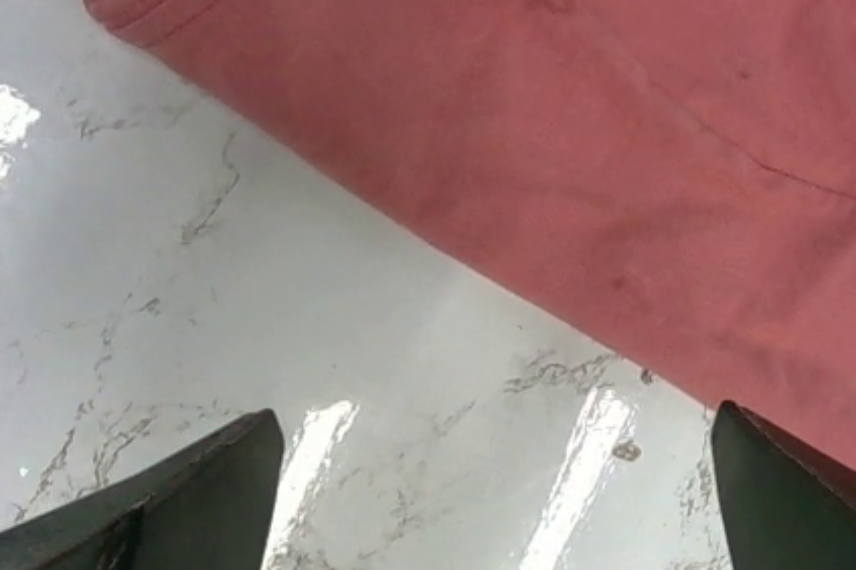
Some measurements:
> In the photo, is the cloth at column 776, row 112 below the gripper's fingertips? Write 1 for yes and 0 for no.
0
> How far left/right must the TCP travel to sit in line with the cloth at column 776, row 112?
right 3.4 in
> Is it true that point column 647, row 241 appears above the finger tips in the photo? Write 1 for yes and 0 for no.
1
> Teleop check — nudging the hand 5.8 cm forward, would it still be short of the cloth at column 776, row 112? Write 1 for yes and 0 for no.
1
